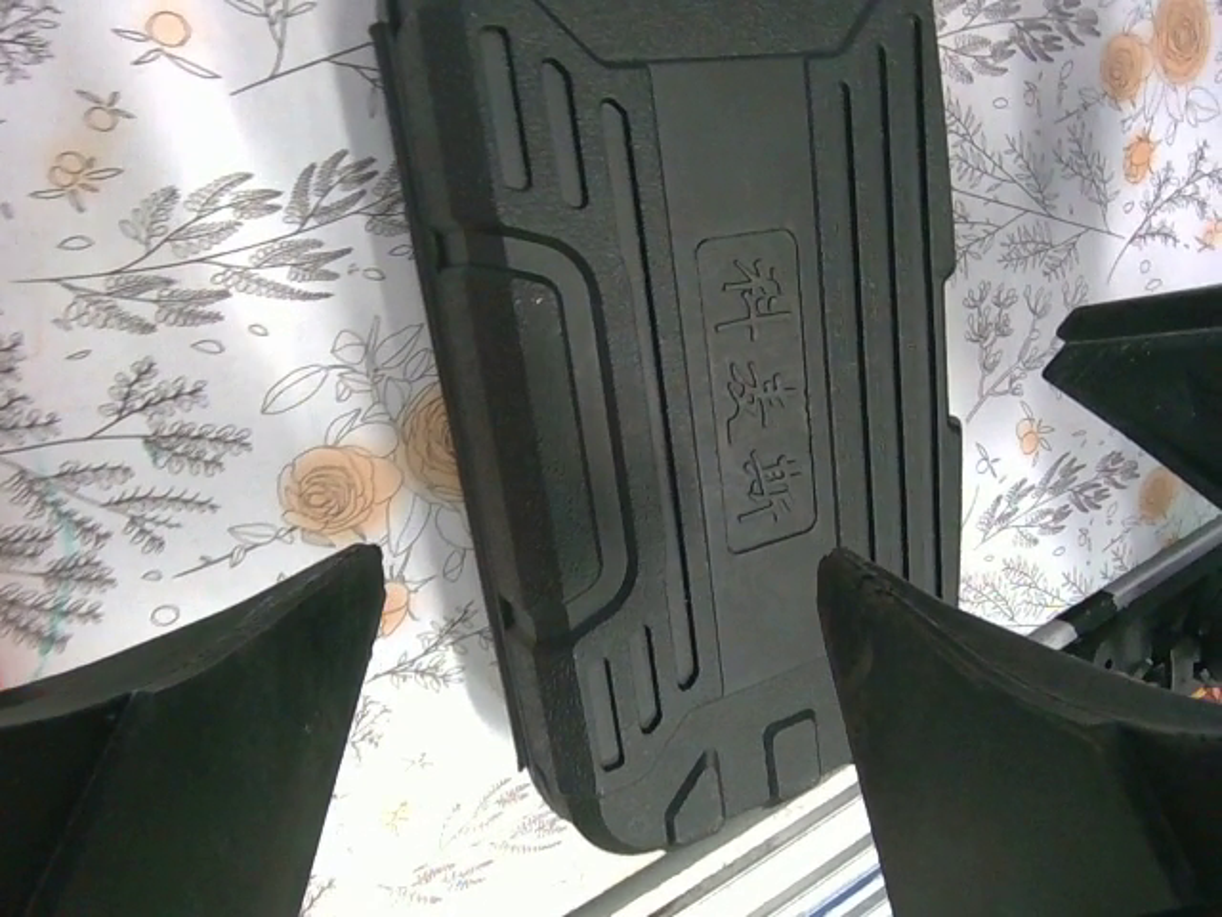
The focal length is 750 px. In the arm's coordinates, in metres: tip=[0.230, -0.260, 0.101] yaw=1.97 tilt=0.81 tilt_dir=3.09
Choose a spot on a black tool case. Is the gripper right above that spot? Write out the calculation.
Black tool case: at (680, 201)
Going straight down, the gripper lands at: (555, 534)
Offset right in the image ≈ 0.031 m
Offset up in the image ≈ 0.075 m
Image right, in the arm's axes = (cos(yaw), sin(yaw)) = (cos(1.97), sin(1.97)) = (-0.389, 0.921)
Image up, in the arm's axes = (-sin(yaw), cos(yaw)) = (-0.921, -0.389)
Move = offset right × image right + offset up × image up = 0.031 × (-0.389, 0.921) + 0.075 × (-0.921, -0.389) = (-0.081, -0.001) m
Goal = tip + move = (0.230, -0.260) + (-0.081, -0.001) = (0.149, -0.261) m
Length of the move = √((-0.081)² + (-0.001)²) = 0.081 m
Lined up (within 0.02 m)? 0.081 ≥ 0.02, so no
